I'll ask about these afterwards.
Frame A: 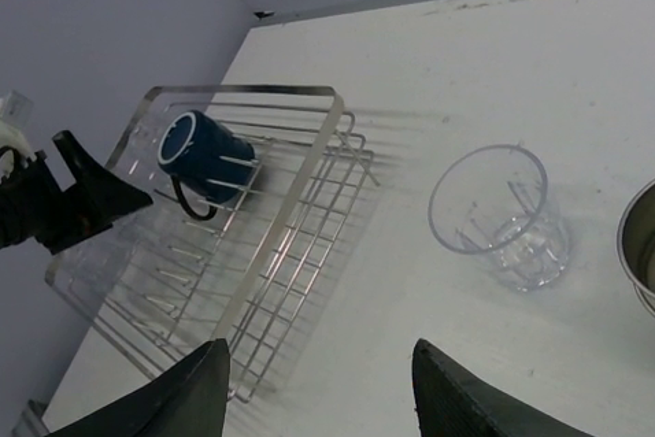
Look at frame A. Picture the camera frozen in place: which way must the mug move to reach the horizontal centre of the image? right
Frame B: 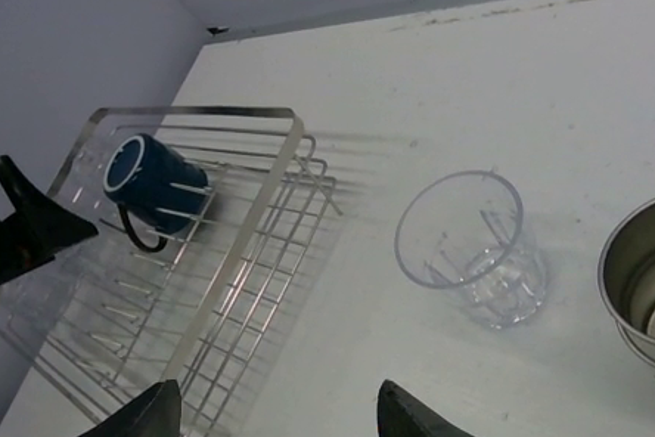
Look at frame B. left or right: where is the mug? left
